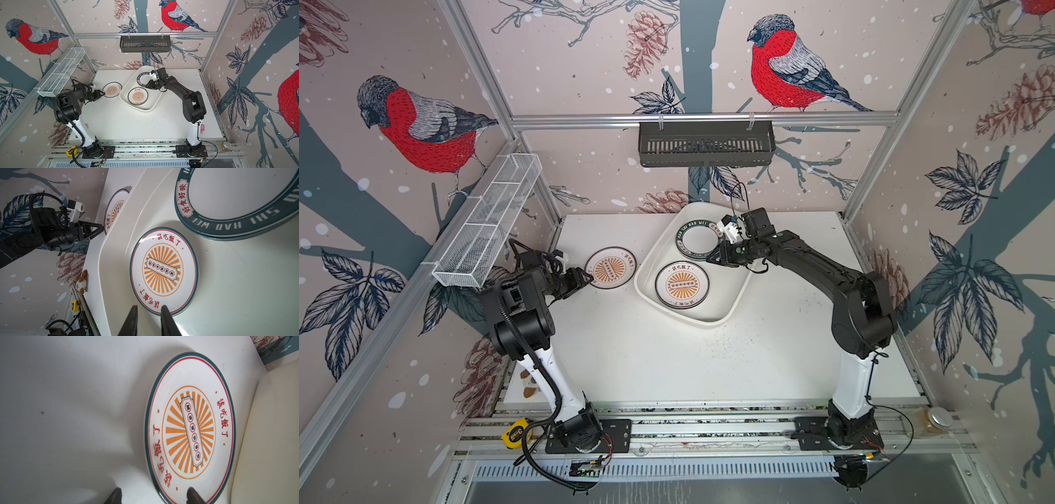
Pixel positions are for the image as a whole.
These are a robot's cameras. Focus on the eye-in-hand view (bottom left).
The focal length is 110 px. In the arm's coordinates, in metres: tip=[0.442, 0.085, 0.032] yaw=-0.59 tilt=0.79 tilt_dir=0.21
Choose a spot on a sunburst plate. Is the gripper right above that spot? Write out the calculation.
Sunburst plate: at (189, 431)
Spot straight below the gripper: (141, 485)
Gap right in the picture ≈ 0.066 m
Gap up in the picture ≈ 0.050 m
Picture right, in the arm's axes = (cos(yaw), sin(yaw)) = (cos(-0.59), sin(-0.59)) = (0.831, -0.556)
Picture up, in the arm's axes = (-sin(yaw), cos(yaw)) = (0.556, 0.831)
Move = gap right × picture right + gap up × picture up = 0.066 × (0.831, -0.556) + 0.050 × (0.556, 0.831) = (0.083, 0.005) m
Target = tip + move = (0.442, 0.085) + (0.083, 0.005) = (0.525, 0.090) m
Distance to move = √(0.083² + 0.005²) = 0.083 m
Lined up (within 0.02 m)? 0.083 ≥ 0.02, so no
